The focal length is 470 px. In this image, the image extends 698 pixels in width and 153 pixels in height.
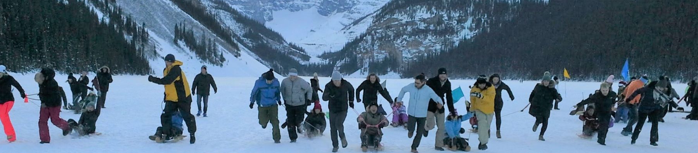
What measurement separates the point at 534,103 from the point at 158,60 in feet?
247

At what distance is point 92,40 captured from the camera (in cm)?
5902

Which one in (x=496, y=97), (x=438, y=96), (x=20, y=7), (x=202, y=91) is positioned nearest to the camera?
(x=438, y=96)

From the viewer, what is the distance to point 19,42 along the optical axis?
4633cm

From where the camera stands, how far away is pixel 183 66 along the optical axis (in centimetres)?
7630

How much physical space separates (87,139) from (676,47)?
3637 inches

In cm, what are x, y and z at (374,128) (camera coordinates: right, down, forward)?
(40, 83, 747)

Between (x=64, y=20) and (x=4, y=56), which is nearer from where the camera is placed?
(x=4, y=56)

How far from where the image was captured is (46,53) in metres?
48.1

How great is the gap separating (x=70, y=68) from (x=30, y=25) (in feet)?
19.5

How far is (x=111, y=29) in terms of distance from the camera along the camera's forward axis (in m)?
69.5

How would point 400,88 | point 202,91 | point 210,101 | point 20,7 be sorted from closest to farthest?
1. point 202,91
2. point 210,101
3. point 400,88
4. point 20,7

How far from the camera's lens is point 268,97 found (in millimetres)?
8156

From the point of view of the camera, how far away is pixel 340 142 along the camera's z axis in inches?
337

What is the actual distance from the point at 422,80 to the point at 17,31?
173 ft

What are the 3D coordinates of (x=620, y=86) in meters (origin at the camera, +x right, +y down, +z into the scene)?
(8.49, 0.30, 14.60)

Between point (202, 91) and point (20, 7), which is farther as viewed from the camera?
point (20, 7)

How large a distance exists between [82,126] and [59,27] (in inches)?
2144

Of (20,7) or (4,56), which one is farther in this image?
(20,7)

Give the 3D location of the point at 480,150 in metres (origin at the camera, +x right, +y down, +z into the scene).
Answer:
(2.20, 1.23, 7.82)

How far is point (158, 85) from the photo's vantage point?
3538 cm

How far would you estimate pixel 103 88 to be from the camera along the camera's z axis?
1398cm

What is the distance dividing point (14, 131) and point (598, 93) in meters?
10.3
